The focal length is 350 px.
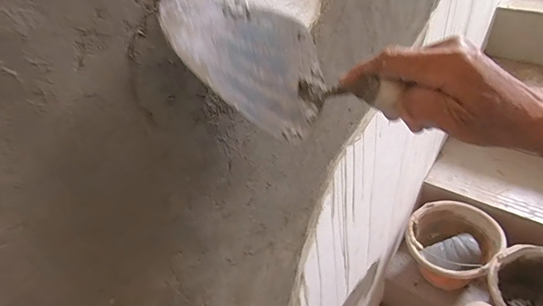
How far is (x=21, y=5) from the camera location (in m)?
0.152

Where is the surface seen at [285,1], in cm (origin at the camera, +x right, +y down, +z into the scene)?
(1.2, -11.8, 27.4)

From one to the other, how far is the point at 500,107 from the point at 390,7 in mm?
260

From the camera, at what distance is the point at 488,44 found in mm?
1193

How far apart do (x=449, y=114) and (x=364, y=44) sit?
20.7 centimetres

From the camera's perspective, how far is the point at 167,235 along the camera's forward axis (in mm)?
256

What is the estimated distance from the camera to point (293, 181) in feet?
1.235

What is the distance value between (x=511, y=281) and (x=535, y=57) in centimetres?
80.6

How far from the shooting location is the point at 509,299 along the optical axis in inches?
33.76

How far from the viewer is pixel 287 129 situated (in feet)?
0.790

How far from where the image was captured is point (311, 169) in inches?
15.98

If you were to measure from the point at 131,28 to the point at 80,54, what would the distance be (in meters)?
0.029

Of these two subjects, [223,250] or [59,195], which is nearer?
[59,195]

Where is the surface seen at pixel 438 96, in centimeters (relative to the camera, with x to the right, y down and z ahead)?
(11.7, -3.9, 23.4)

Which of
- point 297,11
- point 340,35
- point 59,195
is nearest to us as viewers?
point 59,195

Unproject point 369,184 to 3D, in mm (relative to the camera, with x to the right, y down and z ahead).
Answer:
(177, 57, 606)

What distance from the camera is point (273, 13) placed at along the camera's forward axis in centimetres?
24.1

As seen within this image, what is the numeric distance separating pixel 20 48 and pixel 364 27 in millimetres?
337

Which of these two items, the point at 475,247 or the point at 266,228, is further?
the point at 475,247

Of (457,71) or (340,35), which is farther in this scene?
(340,35)

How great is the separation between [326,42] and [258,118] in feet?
0.533

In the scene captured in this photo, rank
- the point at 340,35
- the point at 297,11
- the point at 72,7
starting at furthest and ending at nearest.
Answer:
the point at 340,35 > the point at 297,11 > the point at 72,7

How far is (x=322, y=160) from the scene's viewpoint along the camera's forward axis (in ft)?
1.385
